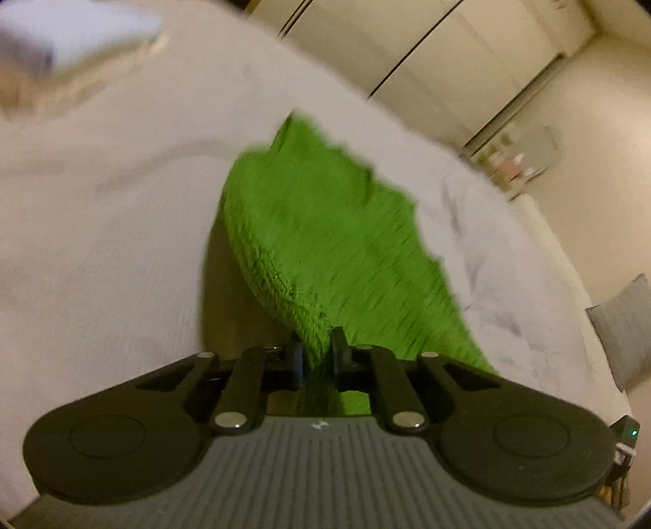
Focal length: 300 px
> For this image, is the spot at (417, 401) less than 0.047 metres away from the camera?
No
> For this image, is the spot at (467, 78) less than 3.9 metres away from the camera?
Yes
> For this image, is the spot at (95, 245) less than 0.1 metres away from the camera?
No
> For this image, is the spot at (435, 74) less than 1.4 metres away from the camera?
No
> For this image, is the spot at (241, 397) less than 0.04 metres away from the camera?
No
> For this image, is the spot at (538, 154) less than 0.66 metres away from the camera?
No
